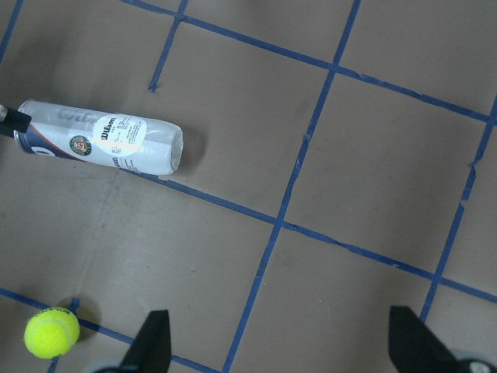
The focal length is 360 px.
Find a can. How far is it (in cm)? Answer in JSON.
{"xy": [101, 144], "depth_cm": 46.4}
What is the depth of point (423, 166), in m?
0.513
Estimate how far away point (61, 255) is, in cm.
53.8
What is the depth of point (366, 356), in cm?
51.3
